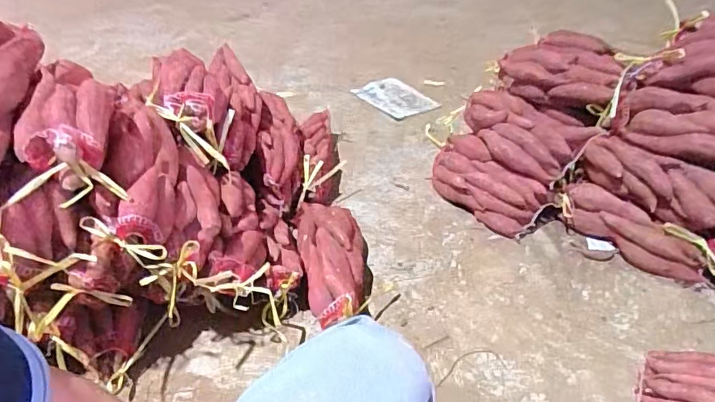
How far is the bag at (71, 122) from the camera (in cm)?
76.9
